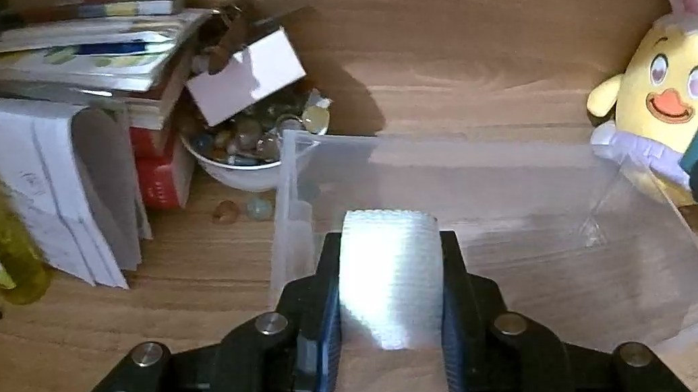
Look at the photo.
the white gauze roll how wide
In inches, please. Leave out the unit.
0.9

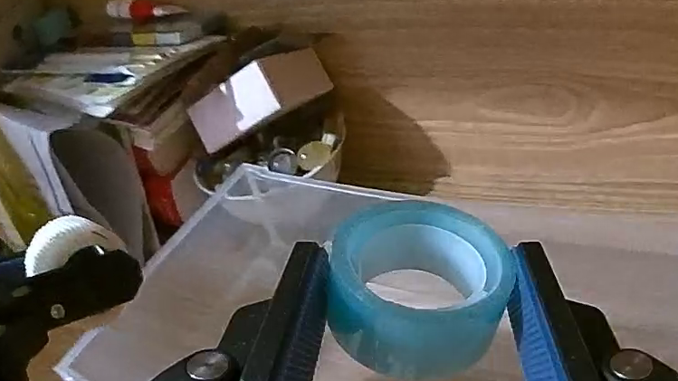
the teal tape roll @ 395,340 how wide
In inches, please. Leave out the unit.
1.4

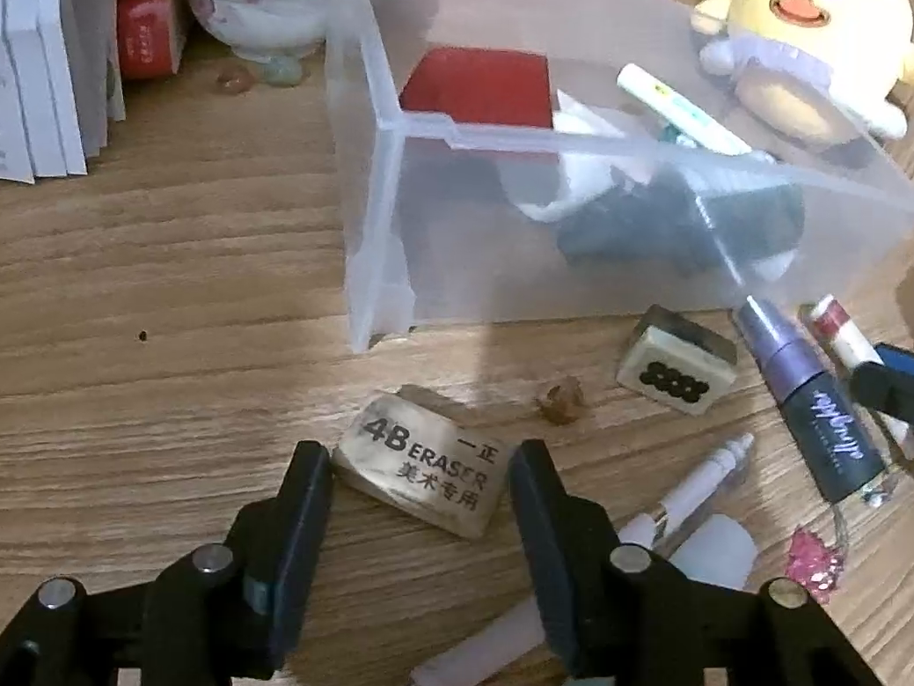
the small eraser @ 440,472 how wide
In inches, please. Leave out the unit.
1.0

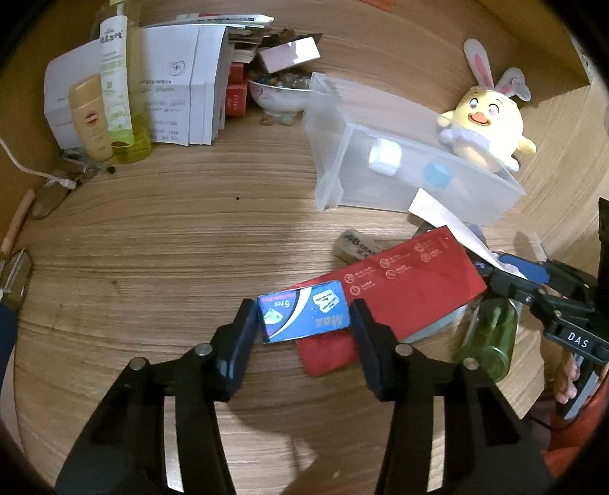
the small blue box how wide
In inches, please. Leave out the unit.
1.0

